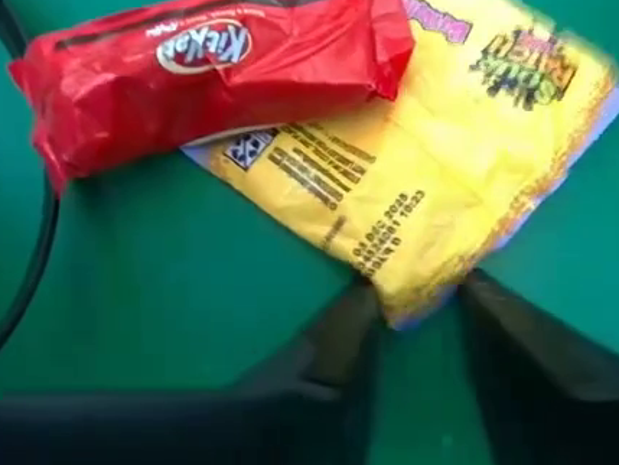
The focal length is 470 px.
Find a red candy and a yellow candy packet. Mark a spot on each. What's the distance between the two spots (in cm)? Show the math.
Red candy: at (181, 70), depth ≈ 8.5 cm
Yellow candy packet: at (406, 182), depth ≈ 9.5 cm
Offset in the image plane ≈ 4.6 cm
Depth offset = 9.5 - 8.5 = 1.0 cm
Total distance = √(offset in the image plane² + depth offset²) = √(4.6² + 1.0²) = 4.7 cm
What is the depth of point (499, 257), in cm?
9.7
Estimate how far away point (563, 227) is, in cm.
9.9
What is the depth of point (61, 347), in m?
0.097
